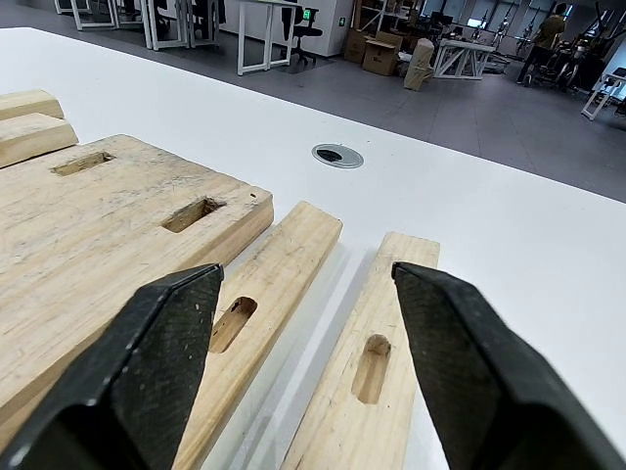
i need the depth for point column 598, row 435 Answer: 4.2 cm
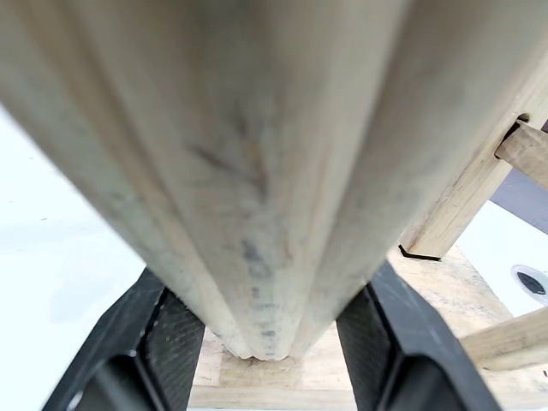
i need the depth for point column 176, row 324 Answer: 6.6 cm
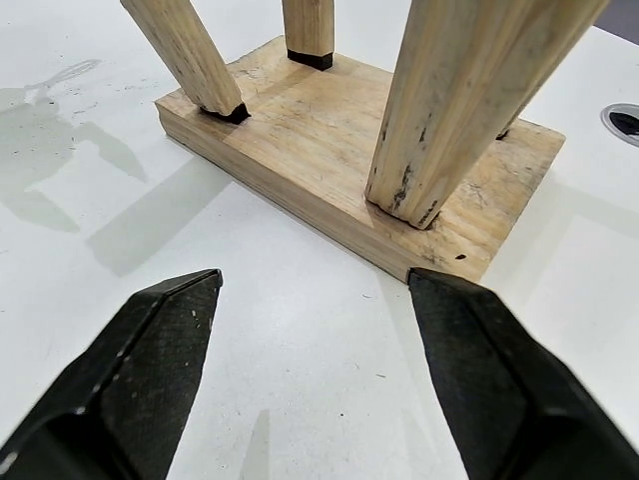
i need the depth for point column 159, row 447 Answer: 6.4 cm
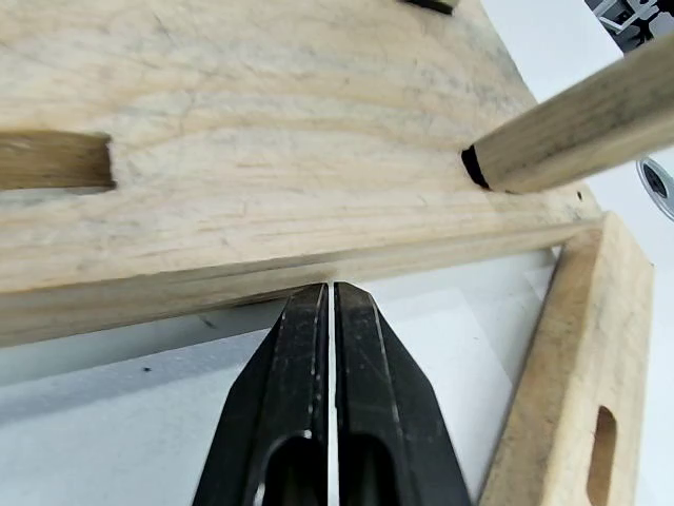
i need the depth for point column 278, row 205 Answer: 7.8 cm
